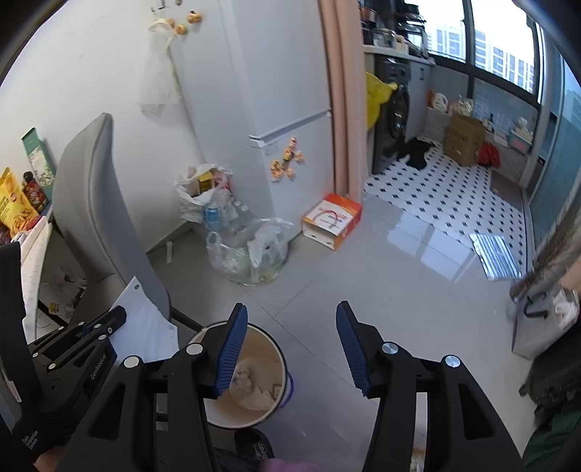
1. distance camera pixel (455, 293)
Depth: 82.7 cm.
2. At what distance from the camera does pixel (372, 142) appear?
It's roughly 124.7 cm from the lens.
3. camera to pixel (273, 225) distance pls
It's about 84.4 cm away.
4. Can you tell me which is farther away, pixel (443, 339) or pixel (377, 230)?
My answer is pixel (377, 230).
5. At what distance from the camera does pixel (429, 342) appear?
About 72.1 cm from the camera.
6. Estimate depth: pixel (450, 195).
It's roughly 126.8 cm from the lens.
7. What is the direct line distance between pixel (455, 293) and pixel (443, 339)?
24.5 cm or so.
